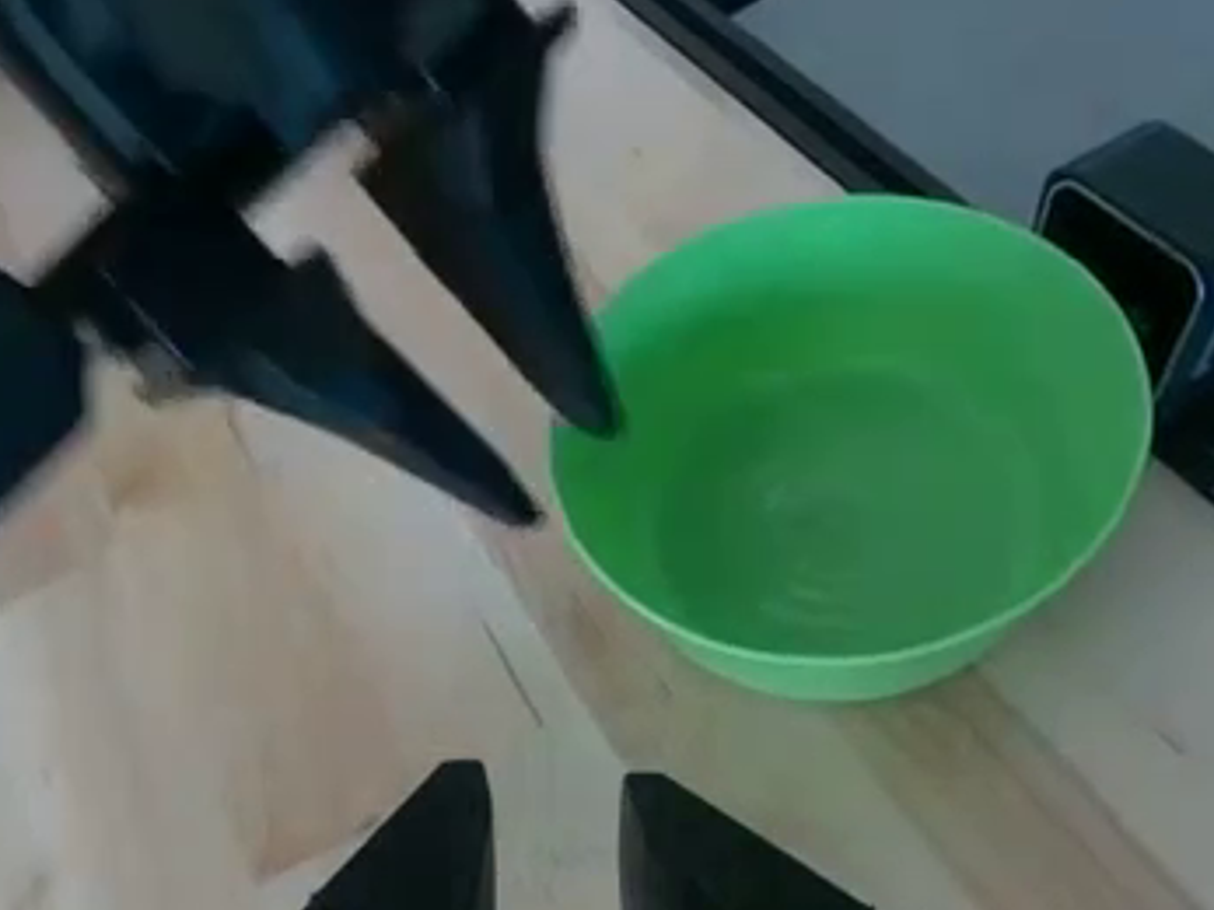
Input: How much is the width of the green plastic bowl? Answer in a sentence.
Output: The span of the green plastic bowl from edge to edge is 11.3 centimeters.
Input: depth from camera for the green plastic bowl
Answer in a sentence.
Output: From where the picture was taken, the green plastic bowl is about 27.5 centimeters away.
